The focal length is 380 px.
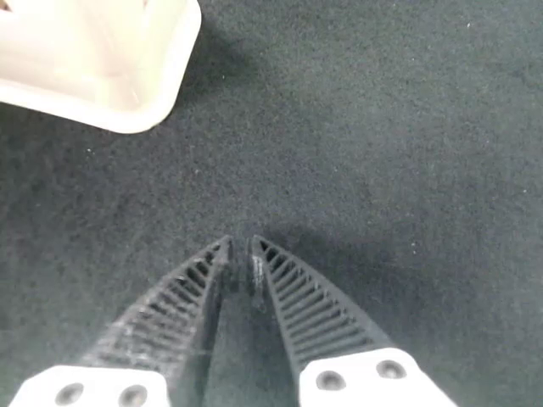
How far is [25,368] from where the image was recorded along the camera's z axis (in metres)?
0.121

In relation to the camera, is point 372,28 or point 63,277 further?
point 372,28

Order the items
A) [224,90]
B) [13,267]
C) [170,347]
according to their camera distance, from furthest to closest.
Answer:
[224,90] > [13,267] > [170,347]

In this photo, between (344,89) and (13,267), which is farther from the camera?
(344,89)

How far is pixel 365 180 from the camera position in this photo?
146 mm

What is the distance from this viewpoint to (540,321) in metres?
0.139

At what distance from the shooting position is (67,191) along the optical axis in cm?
13.5

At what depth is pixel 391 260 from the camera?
140mm

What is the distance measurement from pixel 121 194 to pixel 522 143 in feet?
0.514

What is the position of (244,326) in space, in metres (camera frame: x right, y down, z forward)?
(-0.007, 0.042, 0.126)

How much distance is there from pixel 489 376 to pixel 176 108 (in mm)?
147

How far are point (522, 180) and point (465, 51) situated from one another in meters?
0.059

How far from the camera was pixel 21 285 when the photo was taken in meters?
0.127

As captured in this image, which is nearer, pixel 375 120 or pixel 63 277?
pixel 63 277

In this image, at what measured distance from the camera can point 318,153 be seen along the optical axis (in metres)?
0.147

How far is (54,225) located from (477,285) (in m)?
0.151

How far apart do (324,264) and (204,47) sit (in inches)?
3.77

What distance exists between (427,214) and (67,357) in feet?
0.438

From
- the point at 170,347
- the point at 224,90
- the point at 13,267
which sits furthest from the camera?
the point at 224,90

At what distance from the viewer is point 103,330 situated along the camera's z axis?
0.412 ft

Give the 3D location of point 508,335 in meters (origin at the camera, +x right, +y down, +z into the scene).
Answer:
(0.086, 0.049, 0.137)

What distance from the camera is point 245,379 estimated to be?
0.122 metres

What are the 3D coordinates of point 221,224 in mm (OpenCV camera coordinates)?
(-16, 10, 137)
